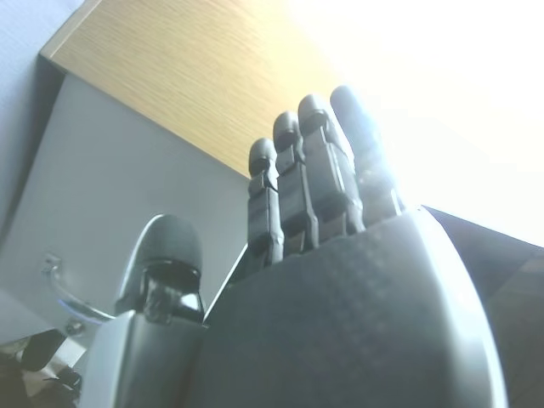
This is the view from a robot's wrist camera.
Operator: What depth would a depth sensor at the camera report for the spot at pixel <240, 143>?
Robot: roughly 25.0 cm
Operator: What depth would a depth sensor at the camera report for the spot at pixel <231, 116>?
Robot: roughly 25.2 cm
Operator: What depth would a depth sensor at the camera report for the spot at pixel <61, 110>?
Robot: roughly 26.8 cm
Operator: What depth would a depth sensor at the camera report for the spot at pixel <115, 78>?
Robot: roughly 25.2 cm
